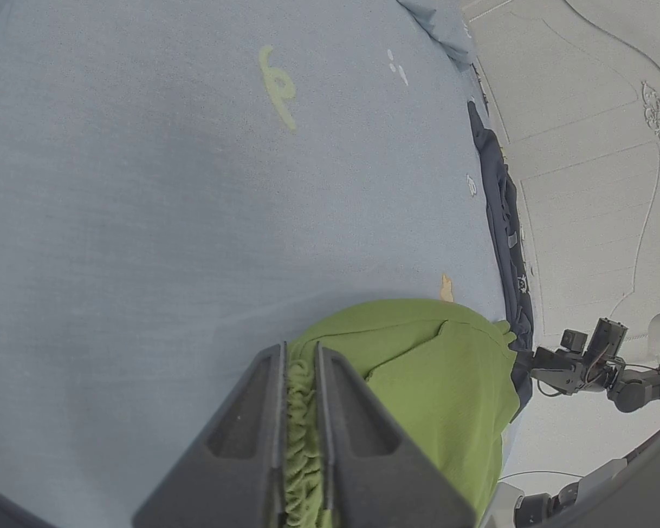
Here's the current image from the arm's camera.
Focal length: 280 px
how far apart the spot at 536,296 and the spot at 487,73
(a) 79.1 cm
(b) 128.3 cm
(a)

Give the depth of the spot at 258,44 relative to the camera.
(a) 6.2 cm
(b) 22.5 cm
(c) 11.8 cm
(c)

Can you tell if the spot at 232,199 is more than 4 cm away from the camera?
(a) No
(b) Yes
(b)

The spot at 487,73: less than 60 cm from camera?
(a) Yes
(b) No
(b)

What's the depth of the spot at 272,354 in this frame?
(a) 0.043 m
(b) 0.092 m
(b)

